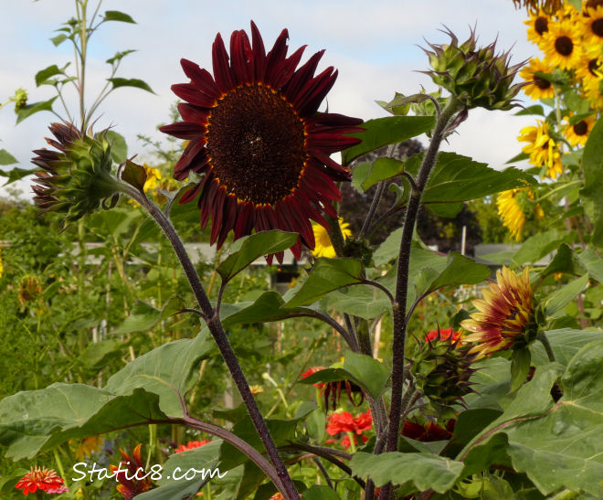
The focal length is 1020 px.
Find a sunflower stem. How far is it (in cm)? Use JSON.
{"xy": [404, 280], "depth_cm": 63.6}
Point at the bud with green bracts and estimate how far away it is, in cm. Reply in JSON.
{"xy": [474, 73], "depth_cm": 60.9}
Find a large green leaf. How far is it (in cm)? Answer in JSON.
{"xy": [469, 179], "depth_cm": 68.8}
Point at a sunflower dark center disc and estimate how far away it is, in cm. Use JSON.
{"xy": [256, 143], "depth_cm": 68.6}
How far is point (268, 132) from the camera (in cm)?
68.9
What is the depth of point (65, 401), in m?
0.708
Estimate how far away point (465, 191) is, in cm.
70.4
